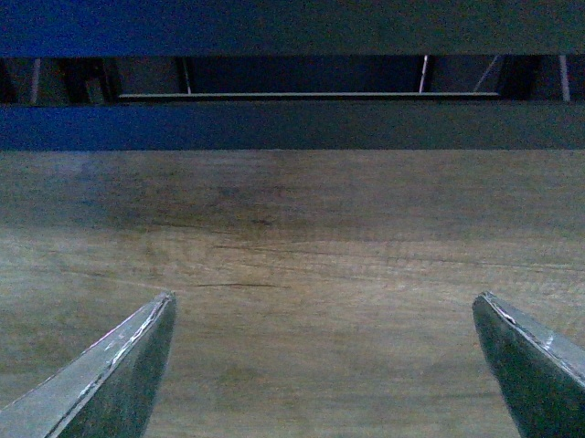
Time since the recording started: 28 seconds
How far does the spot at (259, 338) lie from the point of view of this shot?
Approximately 30.3 centimeters
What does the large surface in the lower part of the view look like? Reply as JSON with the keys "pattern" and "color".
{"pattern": "wood grain", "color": "greyish brown"}
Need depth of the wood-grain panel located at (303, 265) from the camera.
Approximately 26.6 centimeters
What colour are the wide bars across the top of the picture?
They are dark, shading from navy blue on the left to nearly black on the right.
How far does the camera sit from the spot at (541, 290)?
Approximately 27.4 centimeters
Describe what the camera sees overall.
A flat wood-grain surface fills most of the view, with two dark horizontal bars crossing the upper part and a shadowy gap between them. Two gripper fingers reach in from the lower left and lower right corners. Nothing is held between the fingers.
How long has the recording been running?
The recording has been running for 28 seconds.
